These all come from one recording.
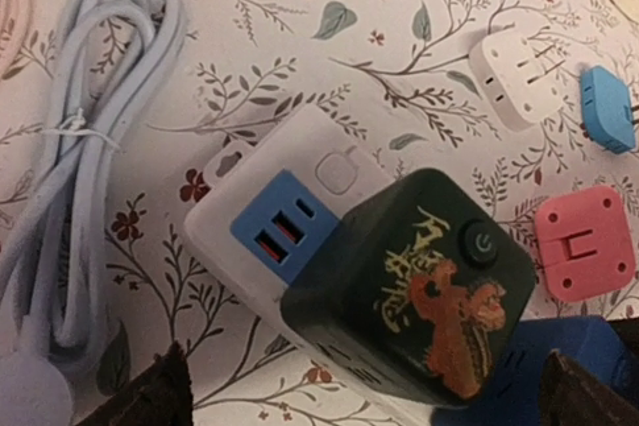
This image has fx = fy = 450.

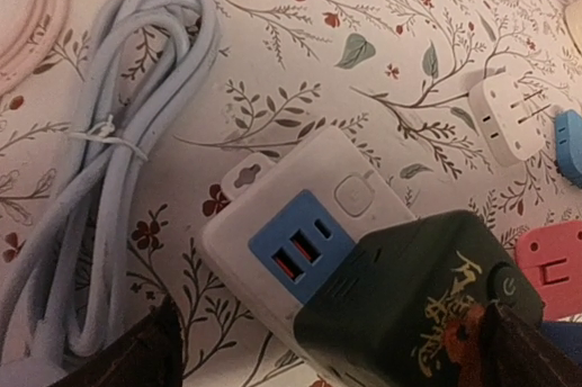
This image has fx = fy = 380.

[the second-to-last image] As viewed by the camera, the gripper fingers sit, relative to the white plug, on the left.
